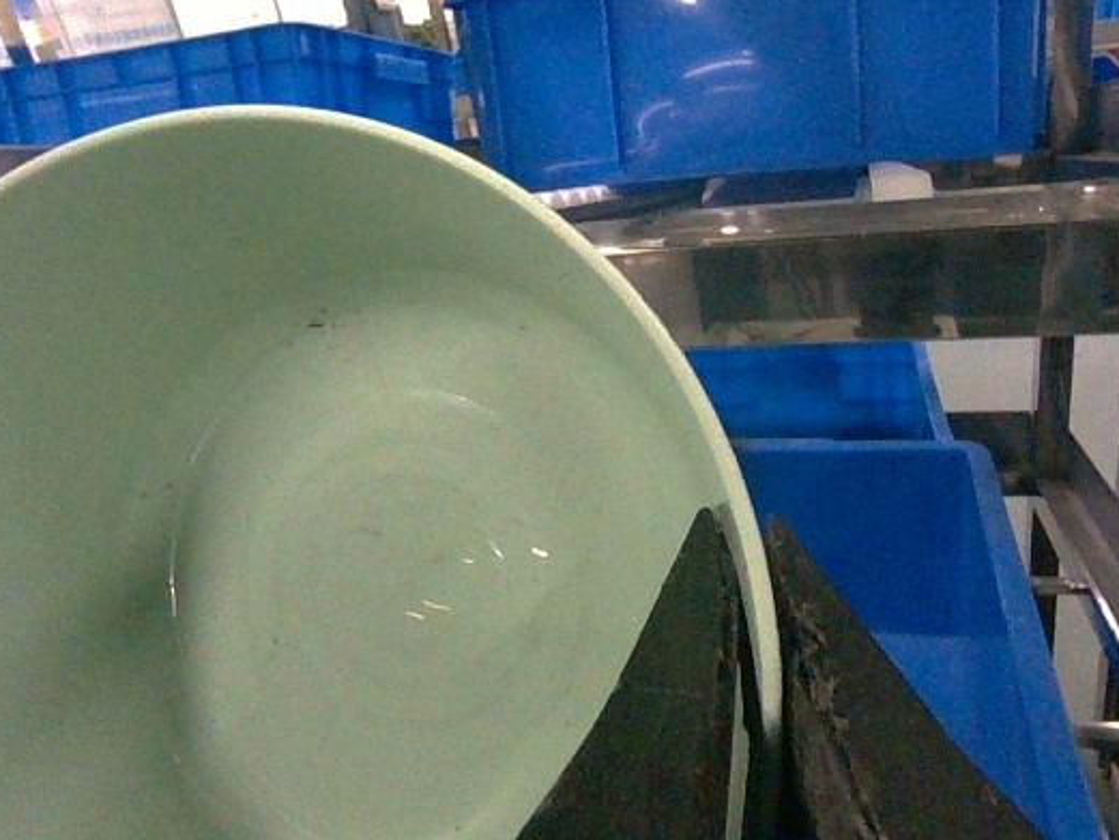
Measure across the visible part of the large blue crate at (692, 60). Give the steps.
Physical span ≈ 45.2 cm
Opposite edges: (471, 83), (1041, 26)
Span in the image = √((1041 − 471)² + (83 − 26)²) = 573 px
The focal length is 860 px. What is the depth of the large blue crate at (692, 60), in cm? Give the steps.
Distance = focal length × physical span / span in the image = 860 × 45.2 / 573 = 67.8 cm
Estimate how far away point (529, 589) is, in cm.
12.4
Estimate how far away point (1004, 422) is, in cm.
109.1
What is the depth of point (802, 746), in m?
0.072
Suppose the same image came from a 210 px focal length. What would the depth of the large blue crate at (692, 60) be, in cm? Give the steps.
Distance = focal length × physical span / span in the image = 210 × 45.2 / 573 = 16.6 cm
